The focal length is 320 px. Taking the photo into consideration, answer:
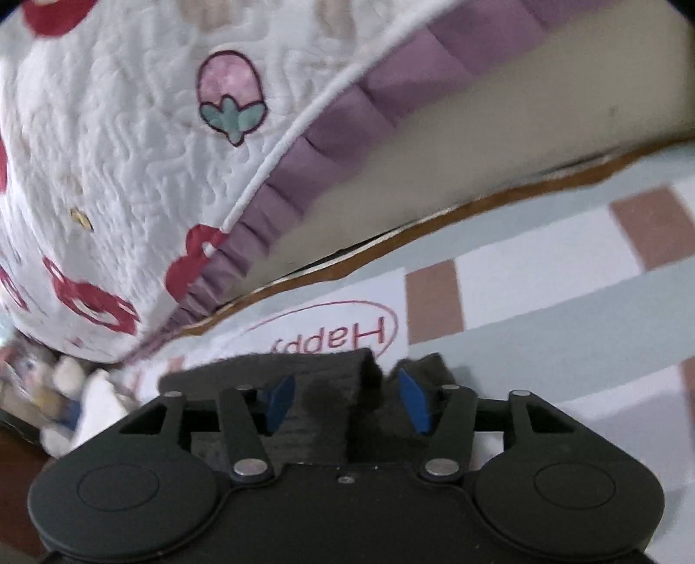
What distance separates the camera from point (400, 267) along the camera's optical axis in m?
0.28

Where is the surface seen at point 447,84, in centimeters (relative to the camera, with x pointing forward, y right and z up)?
(15.7, 6.1, 13.0)

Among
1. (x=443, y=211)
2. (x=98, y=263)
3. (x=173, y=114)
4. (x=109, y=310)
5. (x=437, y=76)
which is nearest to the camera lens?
(x=437, y=76)

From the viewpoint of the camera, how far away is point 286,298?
0.36 meters

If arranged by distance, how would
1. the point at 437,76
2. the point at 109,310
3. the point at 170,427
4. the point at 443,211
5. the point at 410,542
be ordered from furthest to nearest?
the point at 109,310 → the point at 443,211 → the point at 437,76 → the point at 170,427 → the point at 410,542

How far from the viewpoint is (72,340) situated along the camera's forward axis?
674 mm

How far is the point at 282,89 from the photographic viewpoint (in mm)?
184

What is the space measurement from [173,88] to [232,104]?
0.172ft

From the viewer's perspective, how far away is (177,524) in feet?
0.13

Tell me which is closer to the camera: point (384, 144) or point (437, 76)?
point (437, 76)

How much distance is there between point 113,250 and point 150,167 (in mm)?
176

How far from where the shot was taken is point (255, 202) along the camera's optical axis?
0.27 meters

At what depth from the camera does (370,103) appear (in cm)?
18.0

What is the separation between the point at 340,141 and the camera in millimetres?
210

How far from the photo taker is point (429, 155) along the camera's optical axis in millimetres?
223

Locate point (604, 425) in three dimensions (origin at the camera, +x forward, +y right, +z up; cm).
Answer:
(12.4, 14.0, -6.8)

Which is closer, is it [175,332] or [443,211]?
[443,211]

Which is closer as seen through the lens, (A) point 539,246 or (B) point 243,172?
(A) point 539,246

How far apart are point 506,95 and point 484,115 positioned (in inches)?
0.92

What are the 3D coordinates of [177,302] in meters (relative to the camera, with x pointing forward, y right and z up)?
(0.431, -0.249, -0.003)

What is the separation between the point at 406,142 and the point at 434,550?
23.6 cm

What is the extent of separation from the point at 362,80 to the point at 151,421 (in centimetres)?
20.5

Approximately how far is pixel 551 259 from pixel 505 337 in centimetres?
6.6
